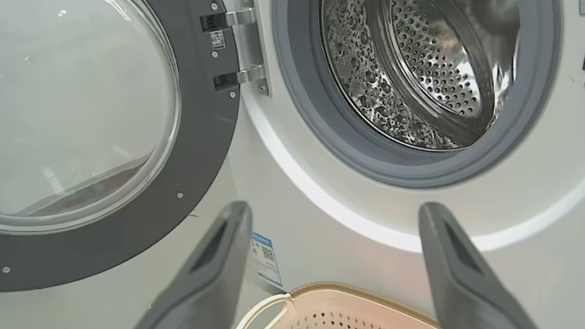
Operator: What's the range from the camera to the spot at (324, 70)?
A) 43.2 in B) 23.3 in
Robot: B
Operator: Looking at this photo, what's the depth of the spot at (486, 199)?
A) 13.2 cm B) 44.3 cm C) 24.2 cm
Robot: B
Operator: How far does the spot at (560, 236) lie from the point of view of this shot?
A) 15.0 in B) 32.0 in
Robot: A
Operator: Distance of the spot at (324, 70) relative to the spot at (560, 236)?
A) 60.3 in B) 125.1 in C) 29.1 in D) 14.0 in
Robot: D
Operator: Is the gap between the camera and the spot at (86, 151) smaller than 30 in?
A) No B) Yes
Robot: B
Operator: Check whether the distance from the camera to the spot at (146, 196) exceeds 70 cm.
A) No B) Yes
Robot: A
